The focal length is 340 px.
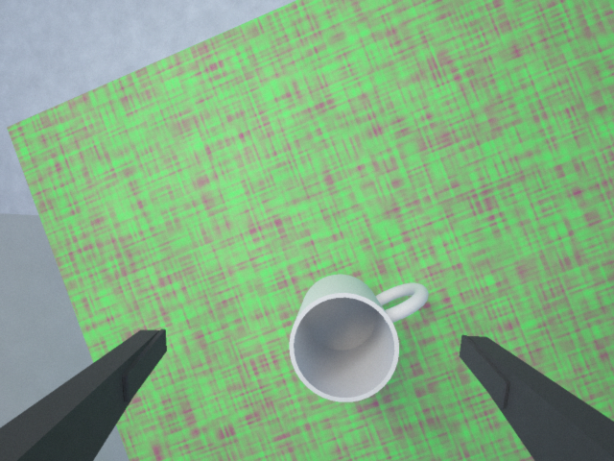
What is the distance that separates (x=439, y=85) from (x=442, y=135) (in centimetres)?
4.6

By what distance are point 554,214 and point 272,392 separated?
0.309 meters

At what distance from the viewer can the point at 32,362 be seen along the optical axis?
540mm

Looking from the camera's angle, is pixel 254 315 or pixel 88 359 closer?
pixel 254 315

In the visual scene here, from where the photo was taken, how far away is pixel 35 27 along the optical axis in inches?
47.00

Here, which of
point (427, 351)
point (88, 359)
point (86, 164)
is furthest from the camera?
point (88, 359)

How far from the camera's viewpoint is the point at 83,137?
1.127 feet

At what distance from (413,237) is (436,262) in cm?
3.1

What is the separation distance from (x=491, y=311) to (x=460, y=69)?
22.5cm

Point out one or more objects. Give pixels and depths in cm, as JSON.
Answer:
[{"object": "mug", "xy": [349, 336], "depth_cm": 32.1}]

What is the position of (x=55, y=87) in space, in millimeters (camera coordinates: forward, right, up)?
(1189, -872, 493)

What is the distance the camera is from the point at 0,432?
0.070 metres

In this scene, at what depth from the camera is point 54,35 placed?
3.900 feet

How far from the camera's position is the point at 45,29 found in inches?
46.89

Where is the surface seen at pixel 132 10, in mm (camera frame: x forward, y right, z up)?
(1168, -592, 749)

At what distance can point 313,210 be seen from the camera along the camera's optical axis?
0.327 m

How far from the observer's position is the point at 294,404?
33.0cm
